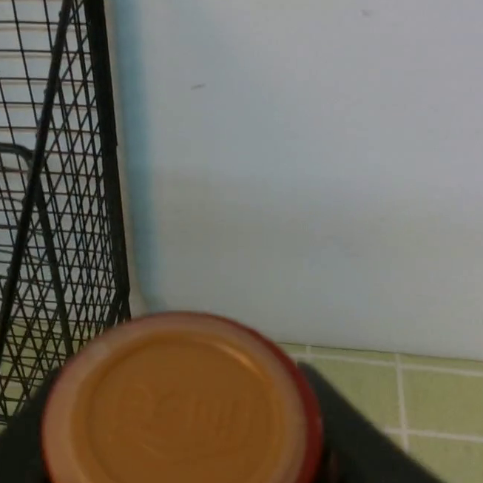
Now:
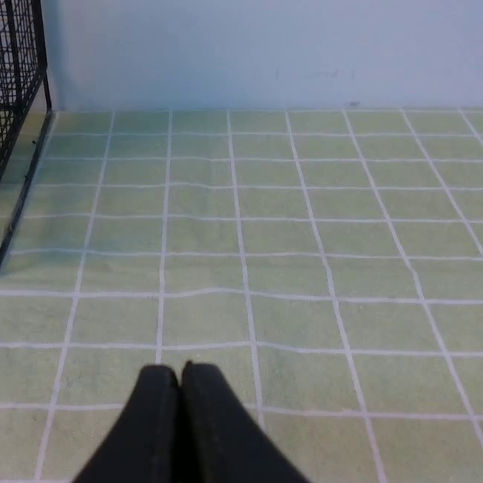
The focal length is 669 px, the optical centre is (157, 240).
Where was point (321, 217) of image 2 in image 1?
out of view
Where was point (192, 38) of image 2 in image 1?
[358, 279]
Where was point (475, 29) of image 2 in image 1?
out of view
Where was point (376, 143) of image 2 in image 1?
out of view
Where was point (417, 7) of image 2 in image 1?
out of view
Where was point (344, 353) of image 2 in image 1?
out of view
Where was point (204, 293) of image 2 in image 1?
out of view
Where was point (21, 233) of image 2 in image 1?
out of view
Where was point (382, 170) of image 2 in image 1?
out of view
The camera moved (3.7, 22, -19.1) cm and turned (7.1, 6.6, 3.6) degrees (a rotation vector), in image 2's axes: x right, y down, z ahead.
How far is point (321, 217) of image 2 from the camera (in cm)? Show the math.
In image 1: out of view, so can't triangulate
Depth ~ 43.6 cm
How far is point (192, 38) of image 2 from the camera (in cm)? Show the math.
In image 1: (358, 279)
Lens distortion: small
Corrected for the turn = (358, 279) rotated by (-7.1, -6.6, -3.6) degrees = (283, 351)
Shift in y = 351 - 38 = 313 px
Pixels from centre = 351 - 240 = 111 px
Depth = (focal length * move down - pixels from centre * move ahead) / shift = (669 * 22 - 111 * (-19.1)) / 313 = (14718 - (-2120.1)) / 313 = 16838.1 / 313 = 53.8 cm
